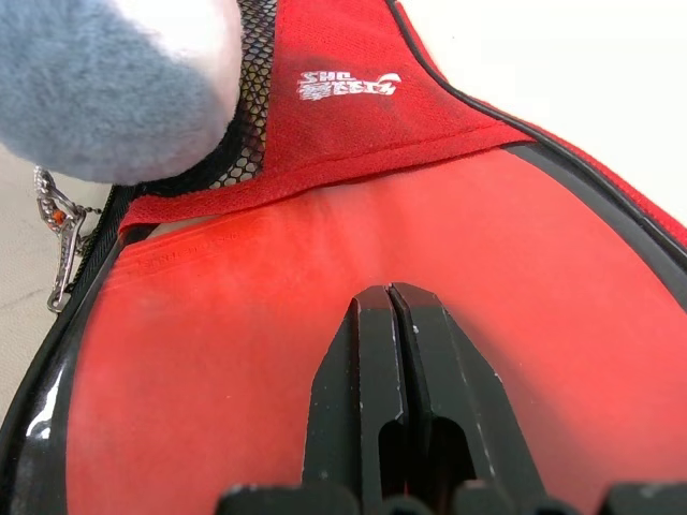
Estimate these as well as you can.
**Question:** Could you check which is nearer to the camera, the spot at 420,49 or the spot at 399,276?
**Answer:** Should be the spot at 399,276.

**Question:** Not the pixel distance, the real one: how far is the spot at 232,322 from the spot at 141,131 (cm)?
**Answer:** The distance is about 4.6 cm.

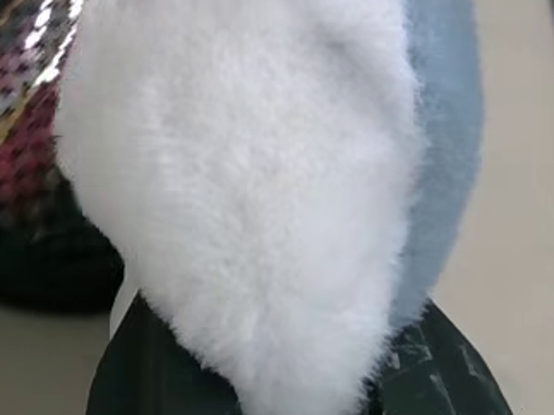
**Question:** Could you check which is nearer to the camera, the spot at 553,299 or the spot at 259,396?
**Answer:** Should be the spot at 259,396.

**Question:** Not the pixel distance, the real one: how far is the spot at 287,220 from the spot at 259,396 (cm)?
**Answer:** The distance is about 1.6 cm.

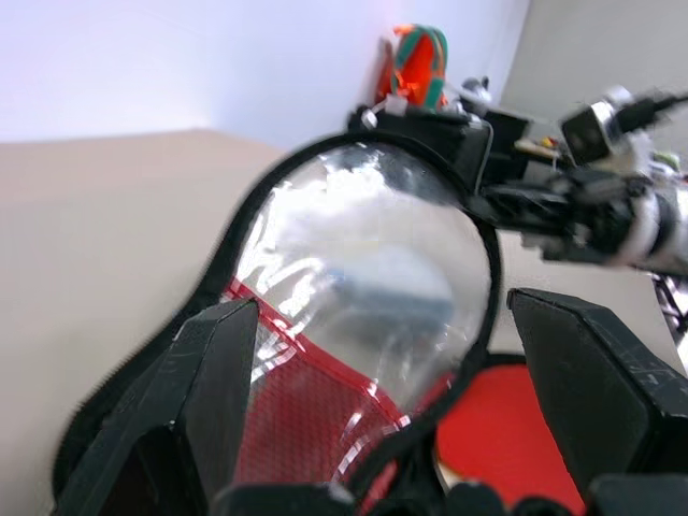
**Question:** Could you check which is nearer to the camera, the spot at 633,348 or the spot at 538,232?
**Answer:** Should be the spot at 633,348.

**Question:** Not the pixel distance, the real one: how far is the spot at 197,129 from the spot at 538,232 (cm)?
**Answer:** The distance is about 68.4 cm.

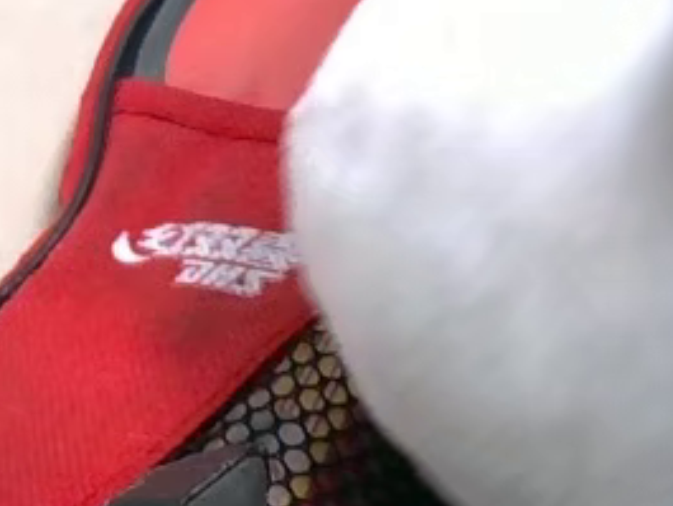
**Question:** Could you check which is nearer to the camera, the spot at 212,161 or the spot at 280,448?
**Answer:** Should be the spot at 280,448.

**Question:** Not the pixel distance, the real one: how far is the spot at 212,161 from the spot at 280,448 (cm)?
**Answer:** The distance is about 6.8 cm.

